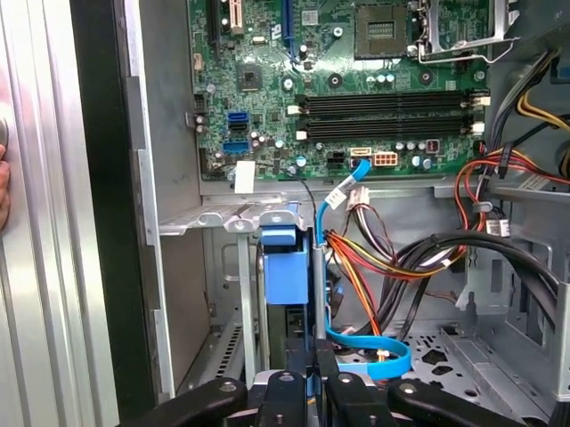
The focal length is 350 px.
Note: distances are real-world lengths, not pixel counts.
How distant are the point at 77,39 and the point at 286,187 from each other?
0.652 feet

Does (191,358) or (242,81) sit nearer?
(191,358)

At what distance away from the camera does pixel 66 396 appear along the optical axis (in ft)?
1.21

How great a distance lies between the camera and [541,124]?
11.83 inches

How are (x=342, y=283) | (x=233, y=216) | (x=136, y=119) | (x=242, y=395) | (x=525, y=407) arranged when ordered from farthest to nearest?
1. (x=342, y=283)
2. (x=525, y=407)
3. (x=233, y=216)
4. (x=136, y=119)
5. (x=242, y=395)

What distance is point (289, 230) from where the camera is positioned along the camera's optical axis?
0.17 metres

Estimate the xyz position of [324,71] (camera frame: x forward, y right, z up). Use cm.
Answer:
(29.5, 3.3, 12.4)

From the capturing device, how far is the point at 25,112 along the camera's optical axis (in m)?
0.33

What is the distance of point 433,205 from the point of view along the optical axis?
0.32 metres

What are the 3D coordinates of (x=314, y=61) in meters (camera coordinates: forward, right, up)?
(0.295, 0.025, 0.132)

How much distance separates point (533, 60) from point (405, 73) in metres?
0.10

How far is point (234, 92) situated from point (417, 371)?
272 mm

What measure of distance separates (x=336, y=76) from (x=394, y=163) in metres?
0.09

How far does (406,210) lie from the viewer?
32.0cm

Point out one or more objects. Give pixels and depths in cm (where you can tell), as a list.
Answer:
- thin blue data cable [394,364]
- disk [285,271]: 17.5 cm

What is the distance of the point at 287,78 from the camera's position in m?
0.30

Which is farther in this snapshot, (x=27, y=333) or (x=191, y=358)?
(x=27, y=333)

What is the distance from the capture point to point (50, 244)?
0.35 metres
